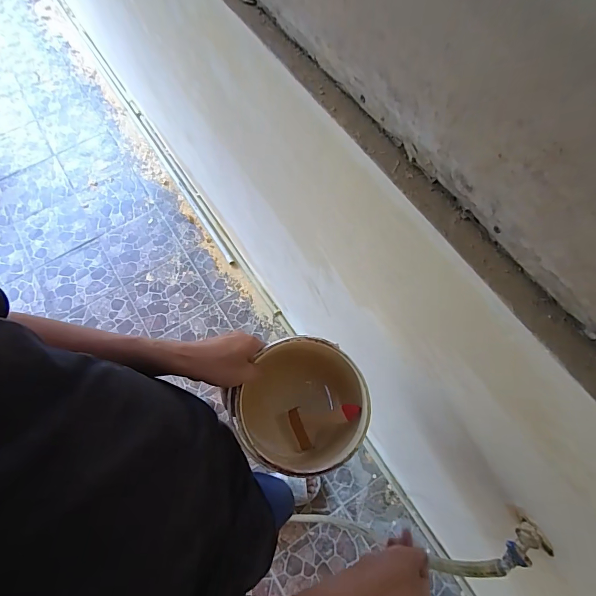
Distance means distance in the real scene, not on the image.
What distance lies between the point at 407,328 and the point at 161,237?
1.438 meters

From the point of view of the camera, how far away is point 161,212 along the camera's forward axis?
1.788 meters

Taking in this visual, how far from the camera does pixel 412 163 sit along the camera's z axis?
1.325 ft

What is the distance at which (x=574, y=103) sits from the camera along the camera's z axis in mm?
239

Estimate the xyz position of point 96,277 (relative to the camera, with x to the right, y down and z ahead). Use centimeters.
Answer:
(-87.0, -9.0, 165.3)

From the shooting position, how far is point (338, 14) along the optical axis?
0.385m

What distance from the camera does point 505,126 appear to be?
285 mm

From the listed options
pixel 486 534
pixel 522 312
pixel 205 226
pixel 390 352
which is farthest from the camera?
pixel 205 226

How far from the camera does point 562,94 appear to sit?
0.793 feet

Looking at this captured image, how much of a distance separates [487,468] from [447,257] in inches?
14.83

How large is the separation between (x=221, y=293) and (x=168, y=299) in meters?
0.221

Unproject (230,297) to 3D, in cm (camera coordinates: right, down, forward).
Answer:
(-28.3, -0.3, 160.8)

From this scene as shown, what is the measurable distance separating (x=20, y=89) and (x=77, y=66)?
345 mm

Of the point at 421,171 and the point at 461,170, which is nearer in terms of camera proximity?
the point at 461,170

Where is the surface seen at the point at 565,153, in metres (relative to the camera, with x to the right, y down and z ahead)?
(0.184, -0.099, 0.262)

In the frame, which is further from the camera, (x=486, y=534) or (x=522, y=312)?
(x=486, y=534)

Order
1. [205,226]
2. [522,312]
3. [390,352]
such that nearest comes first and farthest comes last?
1. [522,312]
2. [390,352]
3. [205,226]

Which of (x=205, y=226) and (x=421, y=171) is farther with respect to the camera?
(x=205, y=226)

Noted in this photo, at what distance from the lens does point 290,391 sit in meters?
0.682

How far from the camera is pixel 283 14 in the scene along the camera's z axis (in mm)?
469

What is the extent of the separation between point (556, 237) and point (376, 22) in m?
0.241

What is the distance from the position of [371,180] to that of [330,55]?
5.82 inches

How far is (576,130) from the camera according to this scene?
0.247 m
